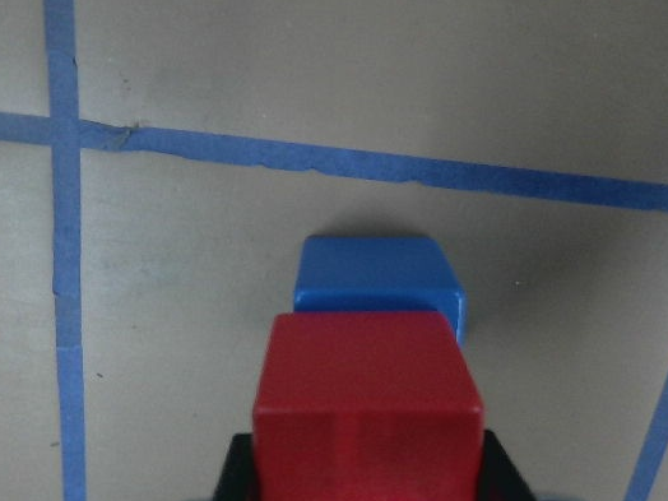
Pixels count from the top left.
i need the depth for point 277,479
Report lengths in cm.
~12.9cm
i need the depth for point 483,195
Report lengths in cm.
~20.8cm
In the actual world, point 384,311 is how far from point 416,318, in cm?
~1.0cm
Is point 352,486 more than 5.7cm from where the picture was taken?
Yes
